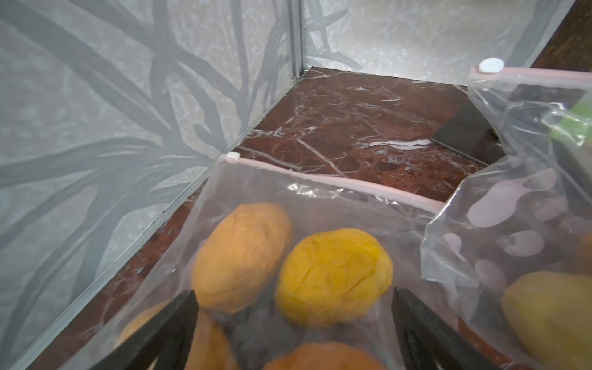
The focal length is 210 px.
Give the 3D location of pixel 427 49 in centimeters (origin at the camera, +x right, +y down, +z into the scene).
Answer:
(24.5, -23.1, 38.1)

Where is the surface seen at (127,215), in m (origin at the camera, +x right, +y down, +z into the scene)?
(-0.214, 0.038, 0.264)

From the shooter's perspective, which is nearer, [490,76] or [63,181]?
[490,76]

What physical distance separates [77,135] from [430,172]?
0.382 metres

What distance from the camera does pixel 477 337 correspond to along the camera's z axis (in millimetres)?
147

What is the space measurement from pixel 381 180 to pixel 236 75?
291 mm

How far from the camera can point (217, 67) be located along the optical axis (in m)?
0.322

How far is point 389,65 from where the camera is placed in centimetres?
42.3

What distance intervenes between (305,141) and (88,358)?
0.958ft

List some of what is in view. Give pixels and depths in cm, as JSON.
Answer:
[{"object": "white slider", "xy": [233, 156], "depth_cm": 25.9}]

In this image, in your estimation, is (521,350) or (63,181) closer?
(521,350)

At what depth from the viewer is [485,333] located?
0.482 feet

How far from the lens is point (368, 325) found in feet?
0.520

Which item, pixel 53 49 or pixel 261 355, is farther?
pixel 53 49

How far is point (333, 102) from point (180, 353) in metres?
0.362

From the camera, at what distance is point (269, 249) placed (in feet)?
0.490

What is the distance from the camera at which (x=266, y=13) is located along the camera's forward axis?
0.379 metres

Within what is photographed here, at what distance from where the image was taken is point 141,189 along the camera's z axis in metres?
0.270
